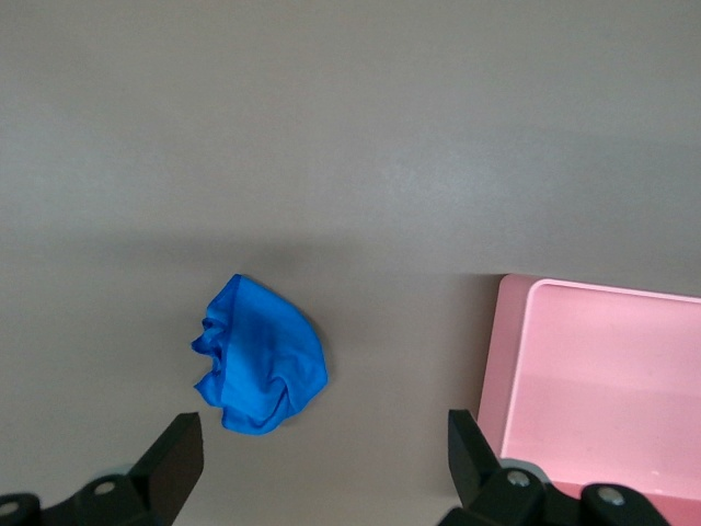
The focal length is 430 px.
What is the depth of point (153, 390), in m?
0.470
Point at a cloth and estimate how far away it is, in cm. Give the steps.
Position in the image: (261, 345)
Edge pixels: (206, 316), (303, 408)
Size in the image = √((303 - 206)² + (408 - 316)²) = 134 px
Real size ≈ 14.0 cm
Depth = focal length × real size / size in the image = 430 × 14.0 / 134 = 44.9 cm
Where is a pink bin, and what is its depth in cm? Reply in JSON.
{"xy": [593, 391], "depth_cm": 44.7}
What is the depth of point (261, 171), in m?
0.435
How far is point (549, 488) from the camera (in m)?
0.113
